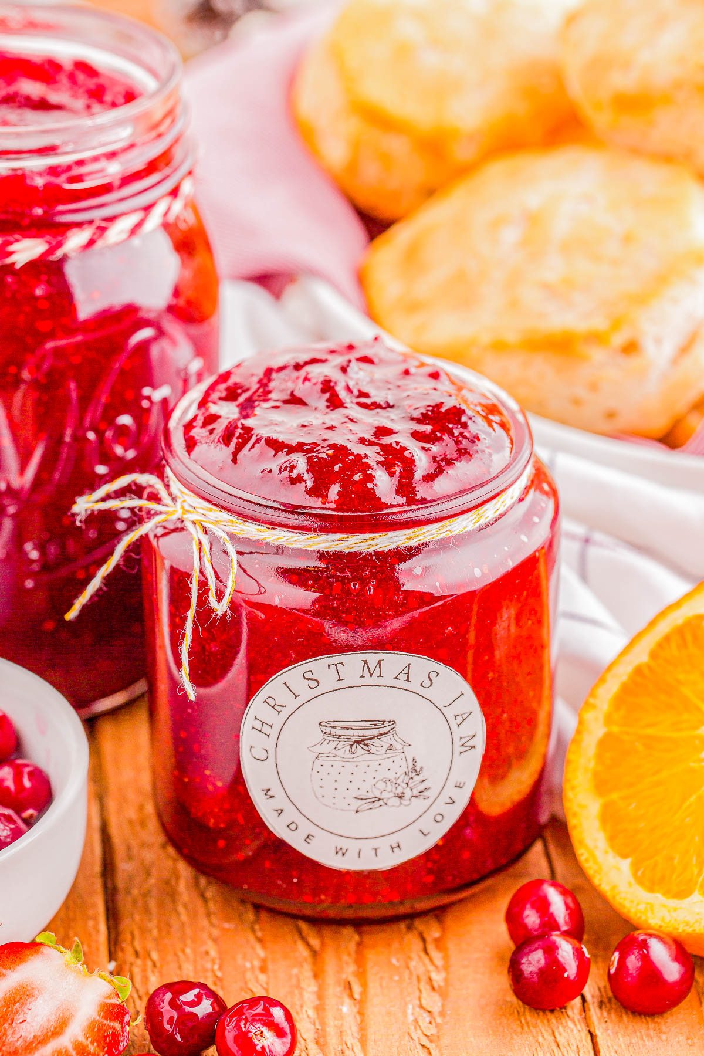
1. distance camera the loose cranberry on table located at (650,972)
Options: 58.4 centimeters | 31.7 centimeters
31.7 centimeters
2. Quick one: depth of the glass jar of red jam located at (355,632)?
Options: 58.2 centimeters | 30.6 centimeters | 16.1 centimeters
30.6 centimeters
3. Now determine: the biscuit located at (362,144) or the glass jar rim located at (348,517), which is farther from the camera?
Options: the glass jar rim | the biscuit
the biscuit
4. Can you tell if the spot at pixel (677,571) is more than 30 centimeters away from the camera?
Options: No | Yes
Yes
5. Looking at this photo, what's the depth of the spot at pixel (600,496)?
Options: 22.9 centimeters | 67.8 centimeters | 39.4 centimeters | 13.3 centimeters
39.4 centimeters
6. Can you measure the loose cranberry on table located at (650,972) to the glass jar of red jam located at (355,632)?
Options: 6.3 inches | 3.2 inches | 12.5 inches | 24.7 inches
3.2 inches
